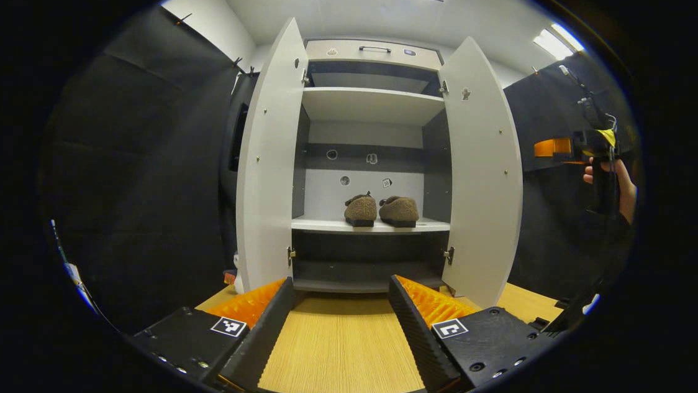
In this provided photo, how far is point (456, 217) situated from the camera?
0.492 m

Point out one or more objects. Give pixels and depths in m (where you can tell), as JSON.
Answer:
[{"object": "table", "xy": [338, 346]}, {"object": "cabinet", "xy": [369, 106], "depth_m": 0.611}]

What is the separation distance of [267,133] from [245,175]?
4.41 inches

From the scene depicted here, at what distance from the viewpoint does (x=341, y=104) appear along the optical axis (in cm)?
60.1

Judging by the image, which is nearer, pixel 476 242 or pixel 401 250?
pixel 476 242

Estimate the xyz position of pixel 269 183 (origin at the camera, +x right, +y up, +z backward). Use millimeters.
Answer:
(-158, 28, -371)

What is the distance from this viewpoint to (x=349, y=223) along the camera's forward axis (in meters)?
0.560

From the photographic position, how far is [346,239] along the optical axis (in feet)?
2.536

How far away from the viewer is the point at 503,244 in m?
0.294

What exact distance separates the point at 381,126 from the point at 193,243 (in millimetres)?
1042

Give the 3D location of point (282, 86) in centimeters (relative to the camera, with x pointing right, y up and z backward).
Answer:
(-14.6, 27.0, -35.4)

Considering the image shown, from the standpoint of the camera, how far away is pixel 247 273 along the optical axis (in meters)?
0.275

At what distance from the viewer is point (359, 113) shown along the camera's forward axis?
2.219 feet

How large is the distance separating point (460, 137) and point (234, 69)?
1.316 meters

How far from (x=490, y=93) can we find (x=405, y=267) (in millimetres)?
681

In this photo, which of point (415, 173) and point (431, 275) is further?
point (415, 173)

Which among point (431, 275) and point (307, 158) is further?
point (307, 158)

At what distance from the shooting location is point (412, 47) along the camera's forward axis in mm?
508
